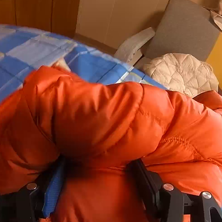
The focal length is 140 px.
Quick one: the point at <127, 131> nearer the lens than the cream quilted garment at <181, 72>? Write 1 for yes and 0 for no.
1
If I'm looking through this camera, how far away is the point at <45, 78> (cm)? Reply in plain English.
The z-distance from the camera to the point at <45, 78> is 9.5 cm.
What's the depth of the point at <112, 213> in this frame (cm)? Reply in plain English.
In this image, the depth of the point at <112, 213> is roughly 7.7 cm.
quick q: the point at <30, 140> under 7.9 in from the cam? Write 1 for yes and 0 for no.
1
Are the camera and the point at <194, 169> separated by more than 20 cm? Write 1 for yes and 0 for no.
0
